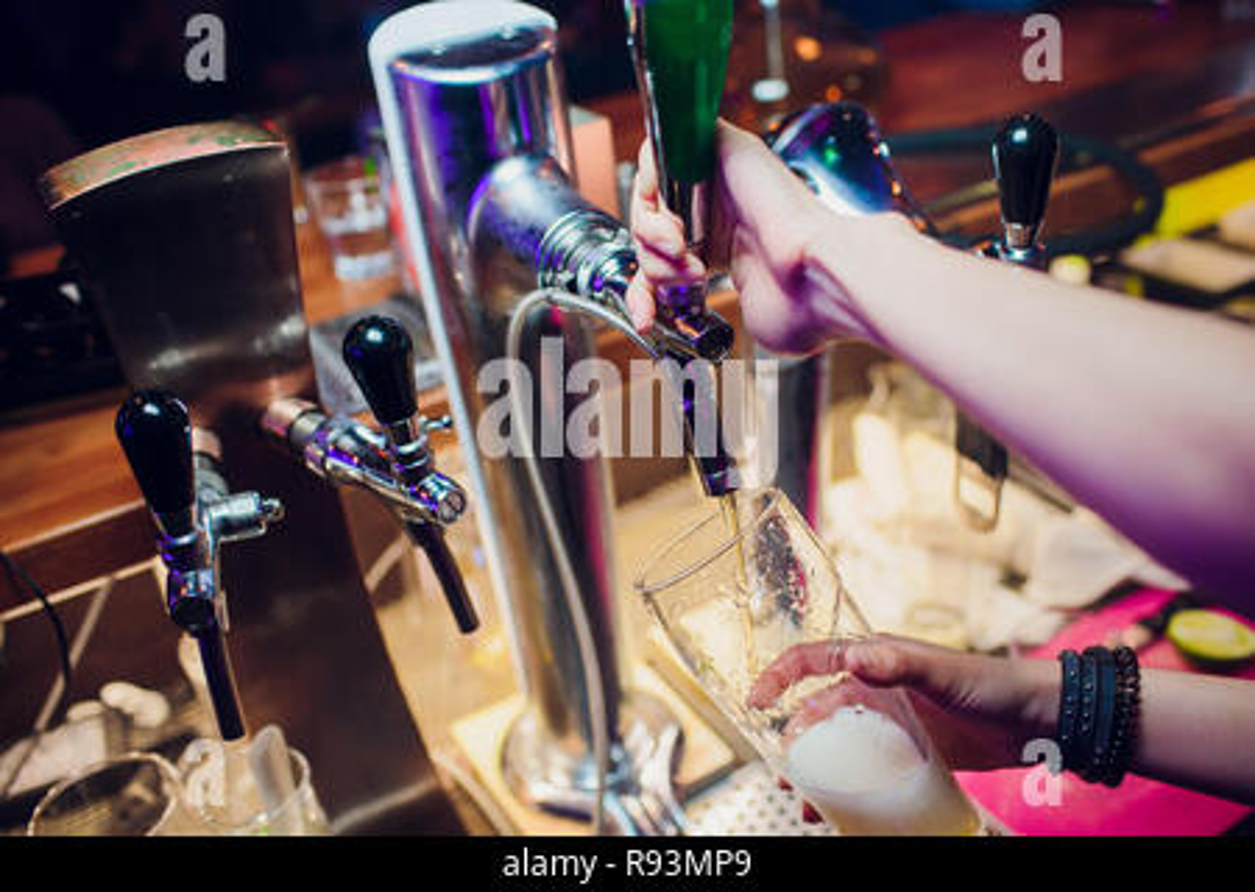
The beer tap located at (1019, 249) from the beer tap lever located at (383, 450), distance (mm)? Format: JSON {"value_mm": 340}
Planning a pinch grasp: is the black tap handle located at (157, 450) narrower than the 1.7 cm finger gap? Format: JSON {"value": false}
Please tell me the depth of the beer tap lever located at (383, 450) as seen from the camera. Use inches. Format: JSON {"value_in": 30}
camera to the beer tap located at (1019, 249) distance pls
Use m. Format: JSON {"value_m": 0.78}
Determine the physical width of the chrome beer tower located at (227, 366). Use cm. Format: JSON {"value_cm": 13}
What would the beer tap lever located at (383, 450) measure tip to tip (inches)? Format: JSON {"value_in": 6}
